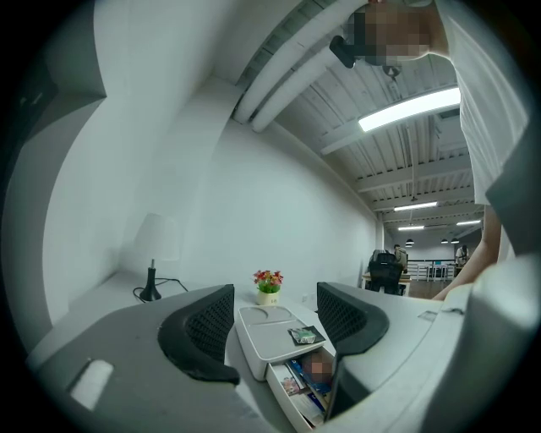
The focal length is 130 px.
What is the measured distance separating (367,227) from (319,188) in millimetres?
2464

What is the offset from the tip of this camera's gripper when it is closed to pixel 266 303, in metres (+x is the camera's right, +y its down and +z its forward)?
(-0.041, 0.402, 0.485)

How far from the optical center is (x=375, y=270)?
4.830 ft

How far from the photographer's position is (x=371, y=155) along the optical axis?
75.97 inches

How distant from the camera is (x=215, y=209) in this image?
1.054 m

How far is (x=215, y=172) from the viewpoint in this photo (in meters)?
1.080

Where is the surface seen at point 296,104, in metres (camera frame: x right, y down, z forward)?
(0.323, -1.557, 1.414)

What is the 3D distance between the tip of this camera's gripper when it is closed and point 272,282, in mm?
593

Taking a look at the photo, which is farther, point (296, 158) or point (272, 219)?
point (296, 158)

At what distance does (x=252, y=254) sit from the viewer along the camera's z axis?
1209 millimetres

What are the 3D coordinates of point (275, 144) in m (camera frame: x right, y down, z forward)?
(0.028, -0.934, 1.510)

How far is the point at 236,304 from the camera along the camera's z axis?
1.829 ft

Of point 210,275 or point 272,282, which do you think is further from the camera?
point 210,275

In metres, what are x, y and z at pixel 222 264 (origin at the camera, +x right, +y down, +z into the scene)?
(-0.441, 0.419, 1.040)

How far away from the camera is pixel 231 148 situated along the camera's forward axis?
117.8 cm

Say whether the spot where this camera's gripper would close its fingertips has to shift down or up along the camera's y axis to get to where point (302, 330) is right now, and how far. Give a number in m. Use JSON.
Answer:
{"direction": "down", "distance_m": 0.303}

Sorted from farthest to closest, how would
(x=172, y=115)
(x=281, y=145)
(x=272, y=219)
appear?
(x=281, y=145)
(x=272, y=219)
(x=172, y=115)

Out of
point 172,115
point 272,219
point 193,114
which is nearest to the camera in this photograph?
point 172,115

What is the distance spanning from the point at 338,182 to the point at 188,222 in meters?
2.563

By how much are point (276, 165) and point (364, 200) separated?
9.744 ft

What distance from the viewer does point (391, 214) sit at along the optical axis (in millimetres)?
3662

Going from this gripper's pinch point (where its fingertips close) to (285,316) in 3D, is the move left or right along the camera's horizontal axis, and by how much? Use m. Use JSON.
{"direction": "right", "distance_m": 0.037}

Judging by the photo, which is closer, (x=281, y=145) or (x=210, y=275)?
(x=210, y=275)

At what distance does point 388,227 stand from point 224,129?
614.7cm

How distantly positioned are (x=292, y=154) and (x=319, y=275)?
1.818 m

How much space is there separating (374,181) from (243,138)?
2866 mm

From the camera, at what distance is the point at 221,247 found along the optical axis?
1.050m
